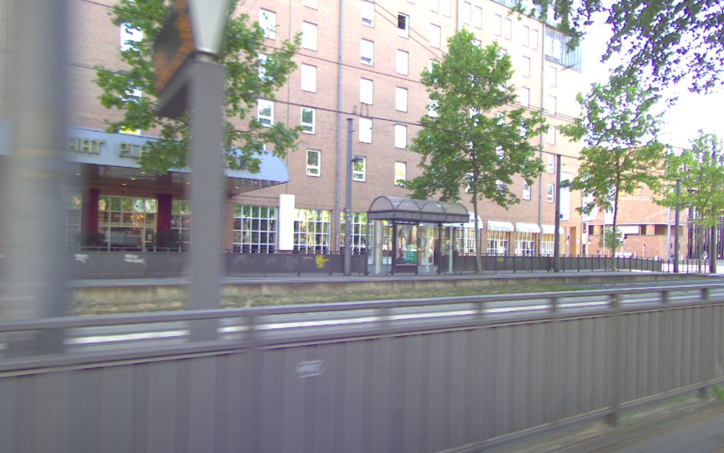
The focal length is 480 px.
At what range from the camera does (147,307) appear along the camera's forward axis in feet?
33.2

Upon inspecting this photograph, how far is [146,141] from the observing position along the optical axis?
1655 centimetres

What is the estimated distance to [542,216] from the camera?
48.5m

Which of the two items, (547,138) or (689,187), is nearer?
(689,187)

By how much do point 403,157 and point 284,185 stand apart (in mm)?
10652

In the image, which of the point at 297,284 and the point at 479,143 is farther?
the point at 479,143

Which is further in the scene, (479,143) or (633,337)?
(479,143)

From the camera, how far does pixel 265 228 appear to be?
1221 inches

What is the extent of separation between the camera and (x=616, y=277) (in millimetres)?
25372

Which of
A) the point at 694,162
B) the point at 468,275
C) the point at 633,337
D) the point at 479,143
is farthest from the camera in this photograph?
the point at 694,162

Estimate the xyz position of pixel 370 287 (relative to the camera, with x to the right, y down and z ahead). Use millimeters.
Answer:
(262, 1942, 15880)

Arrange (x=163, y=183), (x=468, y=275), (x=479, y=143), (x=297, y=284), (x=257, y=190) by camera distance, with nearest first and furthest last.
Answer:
(x=297, y=284) < (x=468, y=275) < (x=479, y=143) < (x=163, y=183) < (x=257, y=190)

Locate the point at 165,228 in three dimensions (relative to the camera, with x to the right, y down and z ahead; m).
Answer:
(-10.96, 0.11, 25.91)

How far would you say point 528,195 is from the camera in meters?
47.1

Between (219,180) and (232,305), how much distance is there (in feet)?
23.3

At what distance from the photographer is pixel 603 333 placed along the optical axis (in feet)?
11.8

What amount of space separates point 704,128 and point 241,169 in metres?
33.0

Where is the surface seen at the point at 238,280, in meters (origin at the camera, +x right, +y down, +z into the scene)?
(-3.62, 1.53, 13.78)

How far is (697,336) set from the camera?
440 centimetres

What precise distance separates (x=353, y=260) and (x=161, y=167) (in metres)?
8.53

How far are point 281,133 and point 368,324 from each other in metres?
11.5

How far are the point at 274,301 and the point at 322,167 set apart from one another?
2277cm

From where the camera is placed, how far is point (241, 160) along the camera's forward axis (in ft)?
58.5
